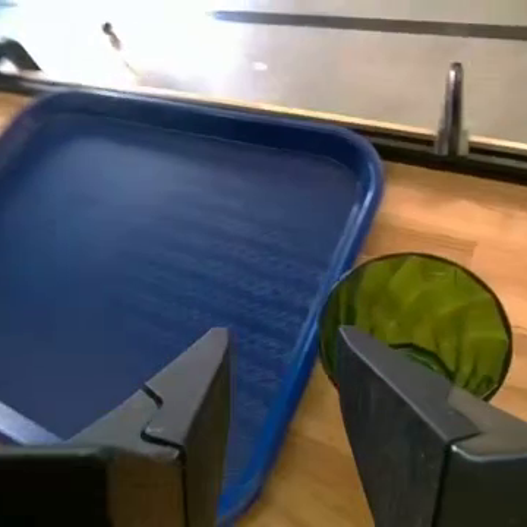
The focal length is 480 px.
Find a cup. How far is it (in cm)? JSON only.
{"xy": [417, 322], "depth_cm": 23.6}
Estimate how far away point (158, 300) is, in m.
0.413
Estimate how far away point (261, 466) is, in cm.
30.3
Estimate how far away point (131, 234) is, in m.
0.457
